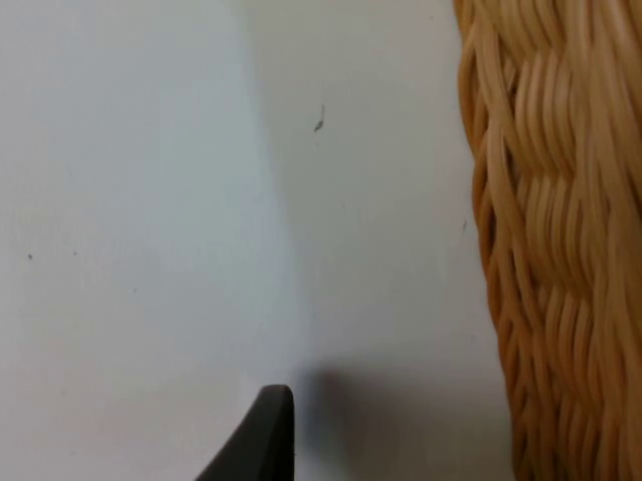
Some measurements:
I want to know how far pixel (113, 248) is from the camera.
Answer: ~11.4 centimeters
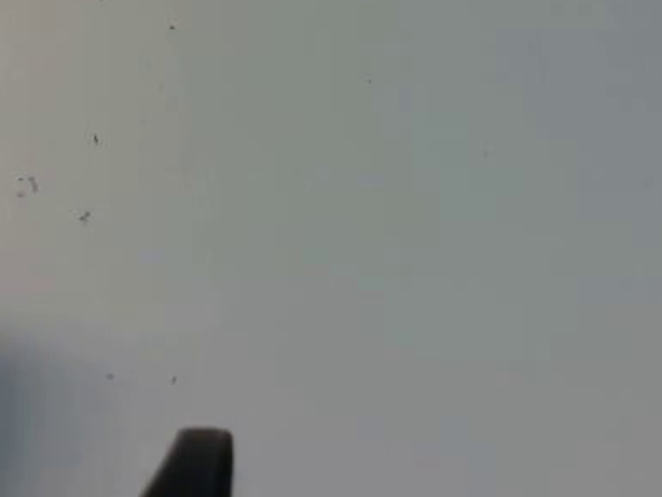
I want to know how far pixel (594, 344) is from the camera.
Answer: ~46.7 centimeters
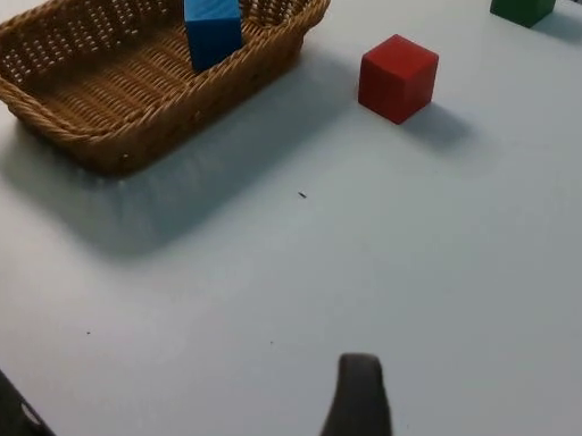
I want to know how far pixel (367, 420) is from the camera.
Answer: ~9.3 centimeters
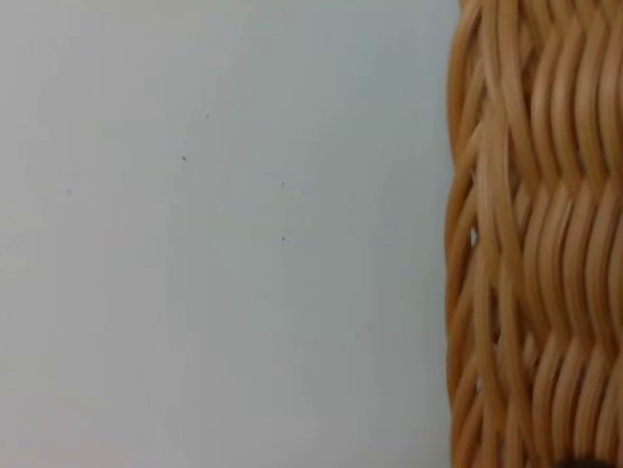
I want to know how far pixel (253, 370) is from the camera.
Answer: ~23.3 centimeters
